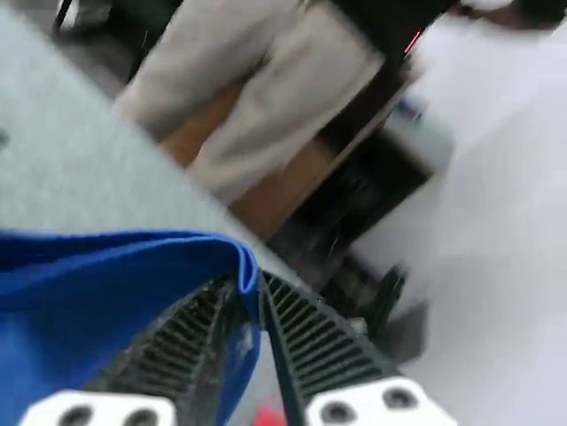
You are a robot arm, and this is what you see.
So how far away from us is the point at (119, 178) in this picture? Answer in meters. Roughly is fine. About 0.50 meters.
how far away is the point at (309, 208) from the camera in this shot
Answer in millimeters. About 1547 millimeters.
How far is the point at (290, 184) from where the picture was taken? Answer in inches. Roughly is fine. About 41 inches.
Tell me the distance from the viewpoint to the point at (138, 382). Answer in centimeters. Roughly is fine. About 8 centimeters.
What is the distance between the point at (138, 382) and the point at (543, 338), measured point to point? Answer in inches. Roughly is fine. About 36 inches.
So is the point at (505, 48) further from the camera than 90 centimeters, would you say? Yes.
